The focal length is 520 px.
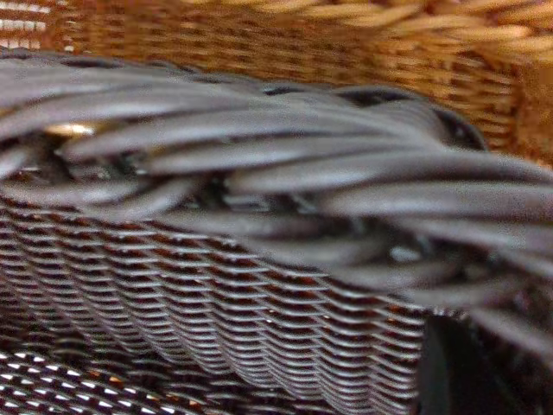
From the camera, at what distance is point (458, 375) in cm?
9.8

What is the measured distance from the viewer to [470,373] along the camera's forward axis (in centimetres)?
9.8

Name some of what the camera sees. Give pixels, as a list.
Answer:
- brown basket (258,43)

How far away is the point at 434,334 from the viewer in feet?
0.38
